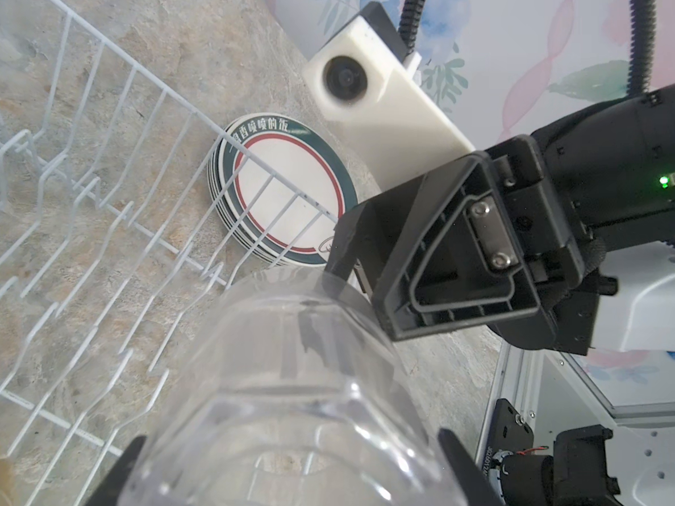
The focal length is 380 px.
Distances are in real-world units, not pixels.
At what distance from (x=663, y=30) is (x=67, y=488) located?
0.687 metres

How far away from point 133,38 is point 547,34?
49.7 centimetres

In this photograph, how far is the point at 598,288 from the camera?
0.269 metres

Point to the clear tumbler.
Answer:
(293,421)

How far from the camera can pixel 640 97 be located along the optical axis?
0.185 metres

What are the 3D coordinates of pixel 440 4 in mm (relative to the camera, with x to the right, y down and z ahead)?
(134, -314, 529)

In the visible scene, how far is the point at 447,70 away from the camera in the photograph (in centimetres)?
57.2

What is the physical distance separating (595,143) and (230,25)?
19.10 inches

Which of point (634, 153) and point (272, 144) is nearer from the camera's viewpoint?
point (634, 153)

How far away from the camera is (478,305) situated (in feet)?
0.532

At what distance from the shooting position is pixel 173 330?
12.60 inches

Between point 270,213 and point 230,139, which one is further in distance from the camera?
point 270,213

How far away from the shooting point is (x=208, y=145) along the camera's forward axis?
0.416 meters

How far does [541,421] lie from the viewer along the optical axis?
2.085 ft

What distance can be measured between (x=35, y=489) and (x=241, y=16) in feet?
1.829

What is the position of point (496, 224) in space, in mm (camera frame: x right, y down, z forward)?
(63, -11, 167)

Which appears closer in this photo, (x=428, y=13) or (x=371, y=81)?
(x=371, y=81)

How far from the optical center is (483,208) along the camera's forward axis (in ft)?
0.548
